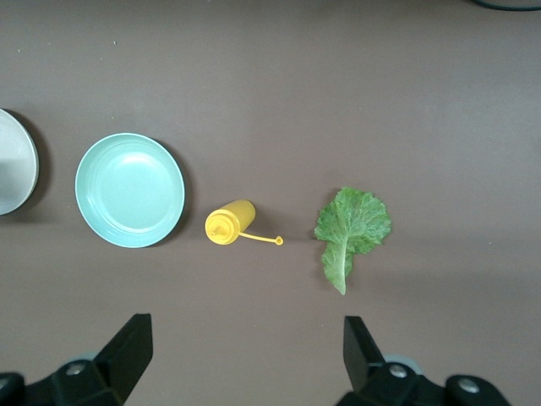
Prompt: Using the wrist camera's axes, express the position of the yellow squeeze bottle at (x=228, y=222) relative to the plate at (x=128, y=178) as left/right, up/down and forward/back distances. Measure in mm.
Response: 198mm right, then 69mm down, then 155mm back

Prompt: Is the plate at (x=128, y=178) less than 110mm in width? Return a boolean.
Response: False

Prompt: Camera directions only: what left/right, up/down and forward/back move takes the lettuce leaf at (x=353, y=223) to the plate at (x=128, y=178)? Measure in mm.
Response: 388mm left, then 78mm up, then 40mm forward

